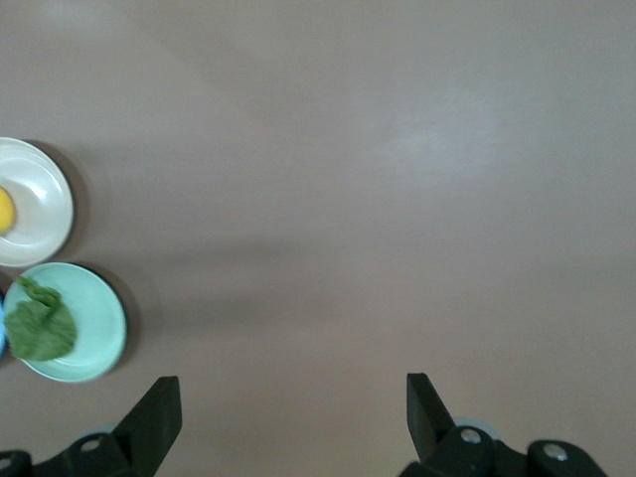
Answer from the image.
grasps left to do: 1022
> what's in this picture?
a plain greyish-beige surface with a white plate and a mint plate at the left edge, each with something on it, and two black gripper fingers along the bottom.
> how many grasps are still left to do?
there are 1022 grasps left to do.
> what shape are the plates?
they're round.
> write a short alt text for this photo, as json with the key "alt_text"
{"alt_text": "two plates at the left of a plain surface, one holding a green leafy item and one a yellow item, with black gripper fingers at the bottom"}
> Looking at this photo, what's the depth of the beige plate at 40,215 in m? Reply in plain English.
It's roughly 0.600 meters from the lens.
